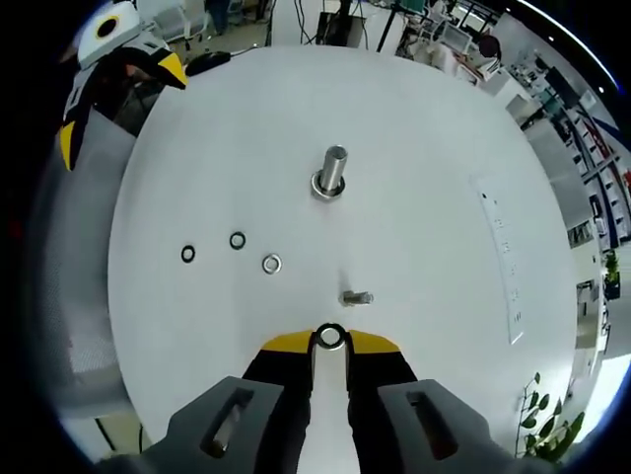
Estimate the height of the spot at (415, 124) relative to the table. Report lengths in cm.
0.0 cm
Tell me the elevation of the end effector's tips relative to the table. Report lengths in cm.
6.5 cm
